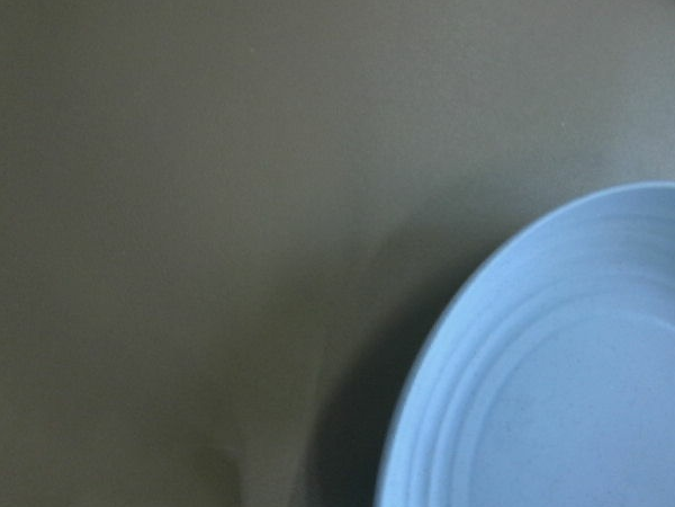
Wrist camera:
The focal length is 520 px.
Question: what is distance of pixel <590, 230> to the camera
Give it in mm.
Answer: It's 180 mm away.

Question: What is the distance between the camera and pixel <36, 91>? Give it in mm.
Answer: I'd estimate 154 mm.

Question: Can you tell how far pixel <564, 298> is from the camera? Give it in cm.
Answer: It's roughly 18.7 cm from the lens.

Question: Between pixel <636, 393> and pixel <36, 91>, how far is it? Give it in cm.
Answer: Straight line: 22.9 cm.

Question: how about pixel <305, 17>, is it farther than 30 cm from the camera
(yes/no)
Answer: No.

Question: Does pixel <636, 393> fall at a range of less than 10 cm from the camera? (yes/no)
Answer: No.

